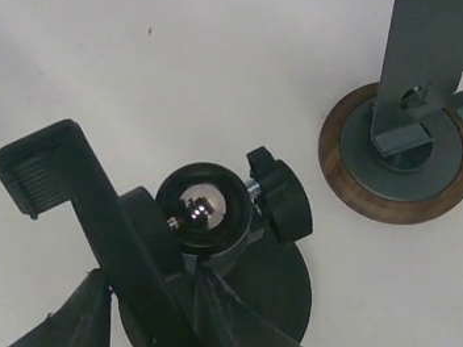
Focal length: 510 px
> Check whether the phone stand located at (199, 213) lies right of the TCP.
yes
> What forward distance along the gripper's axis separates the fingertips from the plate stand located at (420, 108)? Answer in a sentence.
Projected onto the approach axis, the distance from the fingertips to the plate stand located at (420, 108) comes to 12.0 centimetres.
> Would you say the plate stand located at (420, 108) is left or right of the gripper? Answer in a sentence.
To bring the tool in line with the plate stand located at (420, 108), nudge it right.
